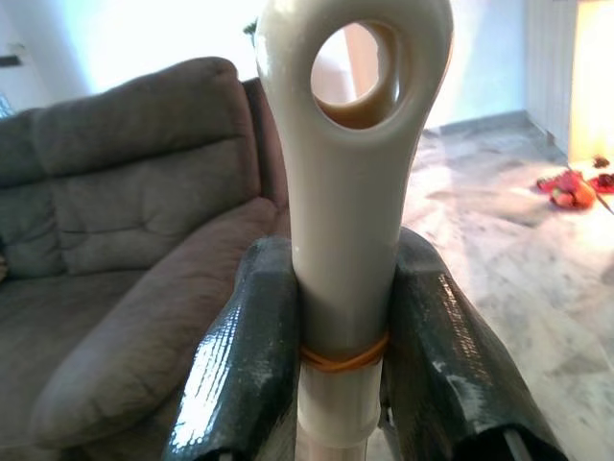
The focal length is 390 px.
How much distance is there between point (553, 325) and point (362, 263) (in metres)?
1.254

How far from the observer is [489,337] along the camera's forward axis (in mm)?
63

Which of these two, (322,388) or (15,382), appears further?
(15,382)

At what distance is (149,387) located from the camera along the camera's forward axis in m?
0.571

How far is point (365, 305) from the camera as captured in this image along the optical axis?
7.4 cm

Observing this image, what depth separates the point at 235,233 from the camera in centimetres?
91.4

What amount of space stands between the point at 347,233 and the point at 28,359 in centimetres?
104.4

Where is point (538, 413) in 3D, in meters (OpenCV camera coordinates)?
(0.038, 0.030, 0.063)

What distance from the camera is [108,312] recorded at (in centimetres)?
91.9

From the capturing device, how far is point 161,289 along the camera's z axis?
2.730 ft

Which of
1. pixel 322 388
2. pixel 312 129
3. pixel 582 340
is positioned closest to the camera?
pixel 312 129

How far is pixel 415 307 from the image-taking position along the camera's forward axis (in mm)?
67

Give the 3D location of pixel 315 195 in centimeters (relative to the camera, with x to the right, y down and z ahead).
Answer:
(0.1, -0.6, 6.4)

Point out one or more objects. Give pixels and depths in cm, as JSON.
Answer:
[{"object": "broom handle", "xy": [349, 210], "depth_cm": 6.3}]

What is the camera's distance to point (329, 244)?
6.7 cm

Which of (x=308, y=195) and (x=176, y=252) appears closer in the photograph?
(x=308, y=195)

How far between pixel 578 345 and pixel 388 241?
1206 millimetres

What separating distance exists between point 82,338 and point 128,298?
0.491 ft
